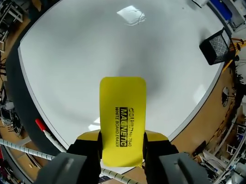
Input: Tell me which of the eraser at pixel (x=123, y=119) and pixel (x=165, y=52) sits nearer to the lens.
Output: The eraser at pixel (x=123, y=119).
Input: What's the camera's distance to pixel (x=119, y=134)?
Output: Approximately 8.9 centimetres.
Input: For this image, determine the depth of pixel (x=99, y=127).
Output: Approximately 19.4 centimetres.
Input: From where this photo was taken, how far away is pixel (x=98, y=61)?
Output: Approximately 19.2 centimetres.
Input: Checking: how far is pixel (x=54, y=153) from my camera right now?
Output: Approximately 19.5 centimetres.
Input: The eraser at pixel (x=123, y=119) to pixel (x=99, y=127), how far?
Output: Approximately 12.6 centimetres.
